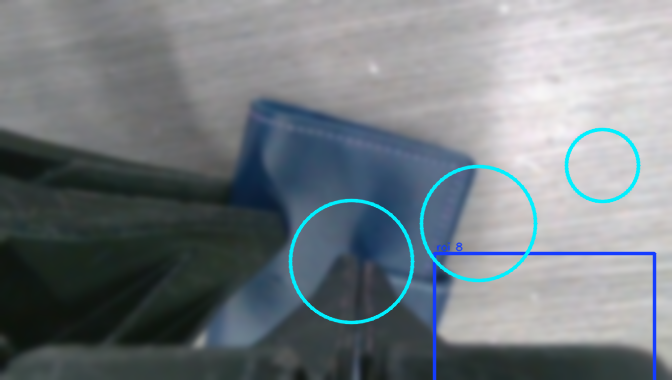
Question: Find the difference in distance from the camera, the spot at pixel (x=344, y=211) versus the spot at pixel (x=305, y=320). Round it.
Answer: 6cm.

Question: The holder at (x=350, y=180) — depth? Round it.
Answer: 15cm.

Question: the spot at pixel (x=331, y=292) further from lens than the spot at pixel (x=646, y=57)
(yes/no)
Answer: No.

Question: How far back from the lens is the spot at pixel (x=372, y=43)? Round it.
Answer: 16cm.

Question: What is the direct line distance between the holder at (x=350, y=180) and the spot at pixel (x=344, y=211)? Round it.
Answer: 1cm.

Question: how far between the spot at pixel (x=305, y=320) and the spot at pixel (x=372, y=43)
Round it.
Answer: 10cm.

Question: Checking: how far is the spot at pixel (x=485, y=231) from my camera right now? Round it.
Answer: 17cm.

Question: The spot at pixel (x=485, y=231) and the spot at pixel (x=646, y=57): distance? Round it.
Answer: 8cm.

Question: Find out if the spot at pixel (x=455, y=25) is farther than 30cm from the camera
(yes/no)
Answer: No.

